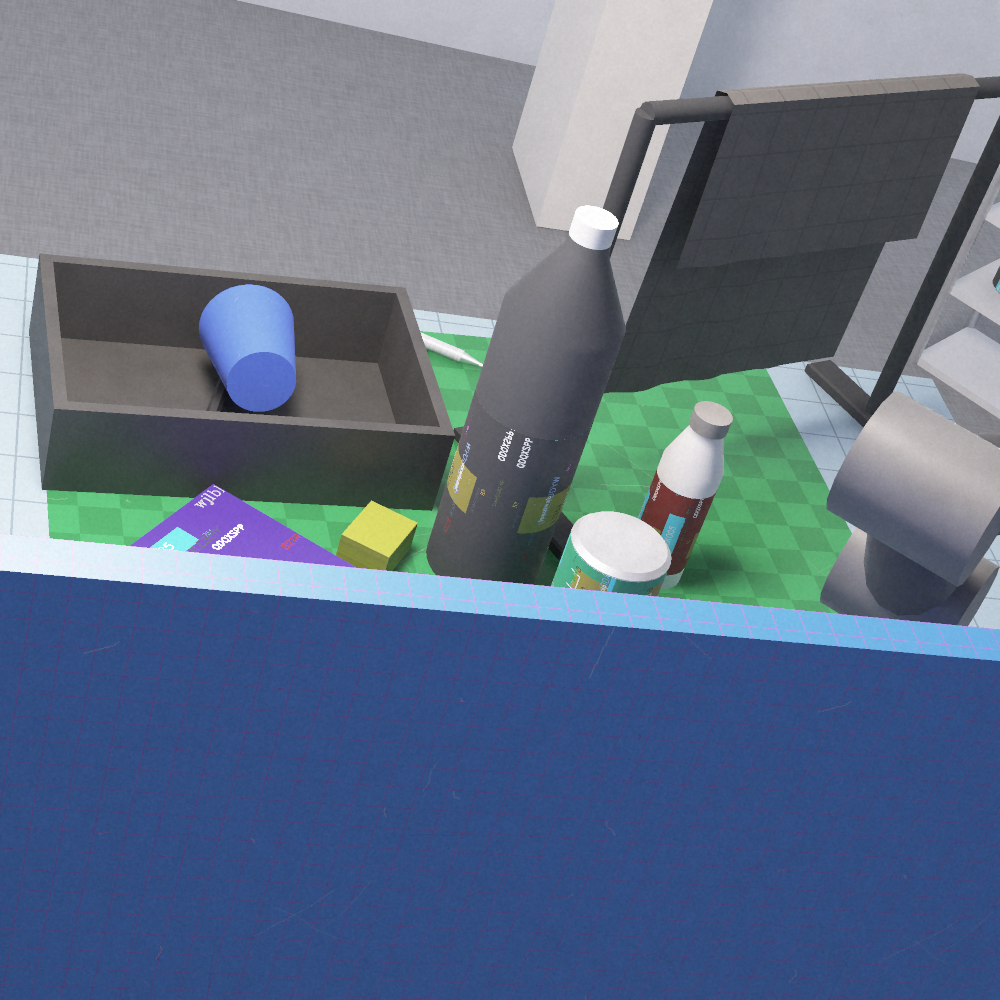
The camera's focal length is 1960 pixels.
The real-world distance between the spot at pixel 663,789 and the cup at 251,345 is approximately 0.8 meters.
Between the cup at 251,345 and the spot at pixel 461,244, the one lying at greater depth is the spot at pixel 461,244.
The spot at pixel 134,852 and the block at 377,538 sit about 0.7 meters from each other.
The distance from the camera to the block at 377,538 is 1.4 meters.
The straight-line distance between the spot at pixel 168,281 and the bottle at 687,484 is 0.4 meters.
From the look of it, the bottle at 687,484 is 1.5 meters from the camera.
